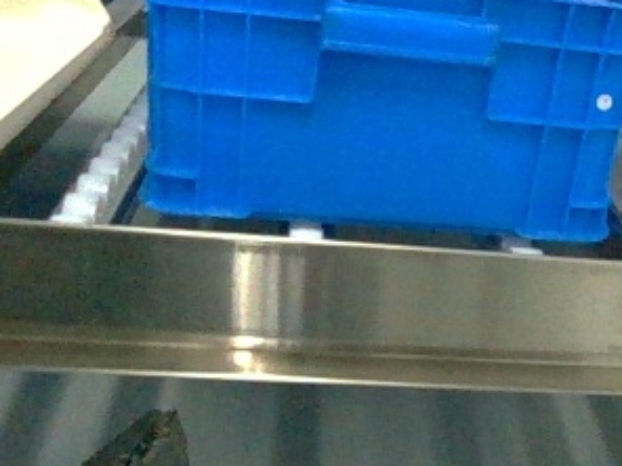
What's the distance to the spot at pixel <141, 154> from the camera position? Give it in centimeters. Roughly 63.6 cm.
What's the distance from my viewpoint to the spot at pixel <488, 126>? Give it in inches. 20.8 in from the camera.
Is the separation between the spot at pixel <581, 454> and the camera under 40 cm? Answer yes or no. No.
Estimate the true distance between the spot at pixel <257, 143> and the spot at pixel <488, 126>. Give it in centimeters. It's about 14.6 cm.
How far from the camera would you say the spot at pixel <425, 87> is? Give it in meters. Estimated at 0.511 m.
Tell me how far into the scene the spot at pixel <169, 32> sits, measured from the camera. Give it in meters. I'd estimate 0.510 m.
